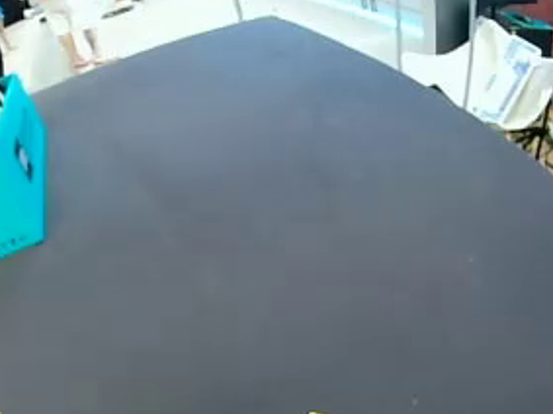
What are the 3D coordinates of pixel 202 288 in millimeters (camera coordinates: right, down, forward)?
(-69, 76, 378)

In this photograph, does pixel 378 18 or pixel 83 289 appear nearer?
pixel 83 289

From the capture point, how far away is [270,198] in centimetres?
47.1

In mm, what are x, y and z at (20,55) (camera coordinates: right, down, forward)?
(-3227, -2183, 4520)

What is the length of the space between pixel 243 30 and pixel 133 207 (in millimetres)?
710

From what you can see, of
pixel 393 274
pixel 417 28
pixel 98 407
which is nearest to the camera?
pixel 98 407

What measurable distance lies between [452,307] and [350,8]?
4252 mm

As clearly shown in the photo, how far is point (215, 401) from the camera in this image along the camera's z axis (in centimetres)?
28.9

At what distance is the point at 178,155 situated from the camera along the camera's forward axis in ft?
1.849

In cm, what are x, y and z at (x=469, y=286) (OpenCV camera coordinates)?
(18.8, 6.5, 35.8)

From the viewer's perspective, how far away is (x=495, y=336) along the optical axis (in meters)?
0.314

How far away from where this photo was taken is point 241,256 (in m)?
0.406

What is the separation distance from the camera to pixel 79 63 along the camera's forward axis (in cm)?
353.9

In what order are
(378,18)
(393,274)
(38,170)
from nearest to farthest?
(393,274) → (38,170) → (378,18)

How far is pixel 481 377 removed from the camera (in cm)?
28.8

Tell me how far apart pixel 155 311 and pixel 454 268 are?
29.0 centimetres

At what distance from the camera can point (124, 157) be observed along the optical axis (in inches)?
22.85

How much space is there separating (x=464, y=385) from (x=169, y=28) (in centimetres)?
448.7

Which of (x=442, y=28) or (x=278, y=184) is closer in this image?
(x=278, y=184)

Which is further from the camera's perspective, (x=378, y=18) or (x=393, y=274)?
(x=378, y=18)

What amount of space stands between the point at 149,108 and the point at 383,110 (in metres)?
0.397

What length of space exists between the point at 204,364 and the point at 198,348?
1.7 cm

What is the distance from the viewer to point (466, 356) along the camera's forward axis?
11.98 inches
